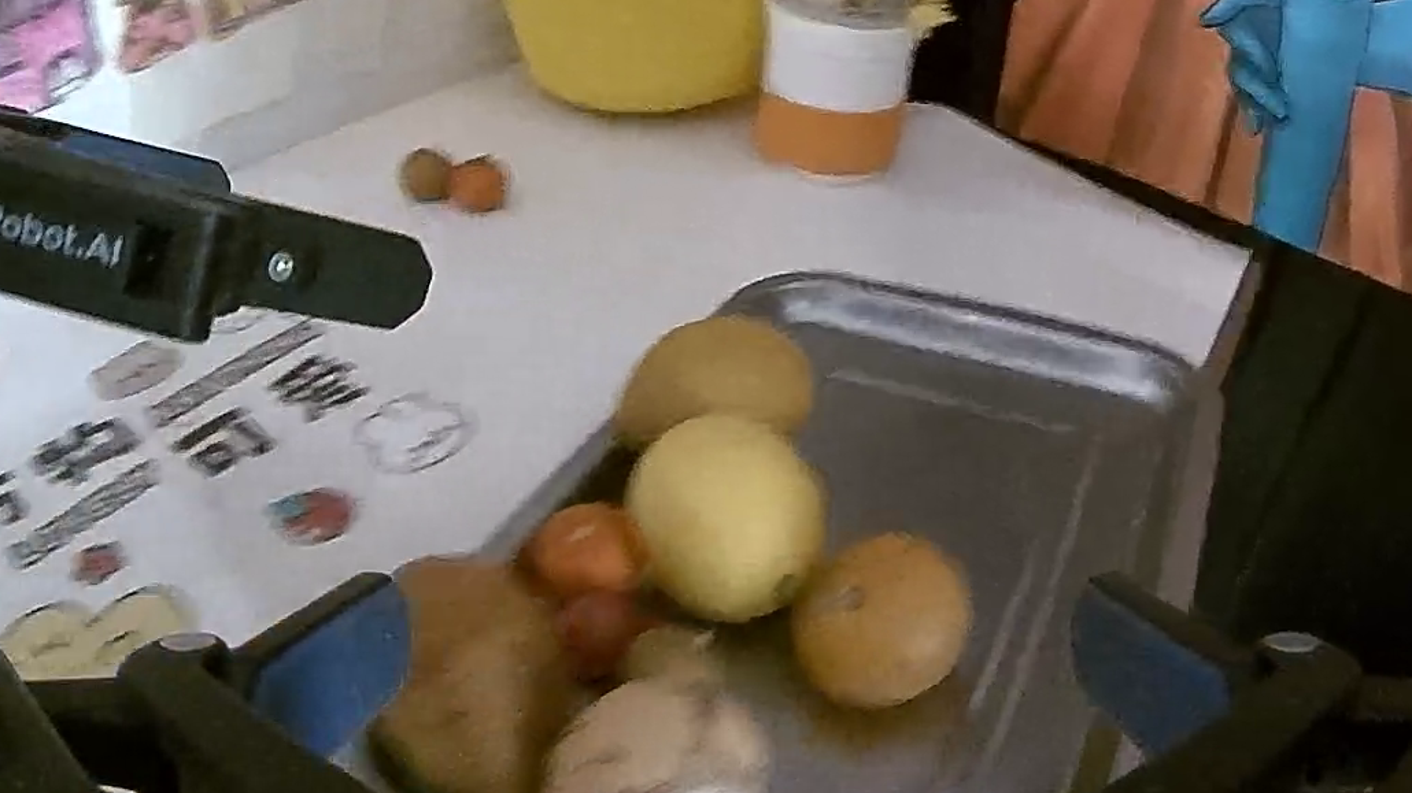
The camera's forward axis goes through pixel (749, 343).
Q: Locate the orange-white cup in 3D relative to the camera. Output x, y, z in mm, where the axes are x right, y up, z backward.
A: (51, 140, -521)
